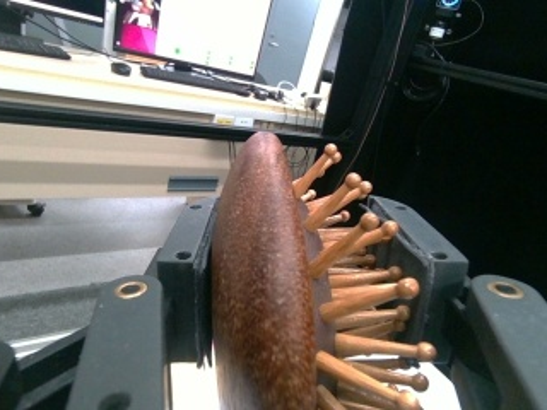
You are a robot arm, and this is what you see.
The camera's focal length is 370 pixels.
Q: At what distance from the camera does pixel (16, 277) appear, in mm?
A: 1270 mm.
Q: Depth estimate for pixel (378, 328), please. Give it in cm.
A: 8.7 cm.
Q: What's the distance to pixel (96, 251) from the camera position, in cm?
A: 151.2 cm.
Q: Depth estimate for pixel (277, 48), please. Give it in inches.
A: 174.6 in.
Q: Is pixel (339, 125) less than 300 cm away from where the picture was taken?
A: Yep.
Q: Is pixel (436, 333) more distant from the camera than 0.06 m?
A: Yep.
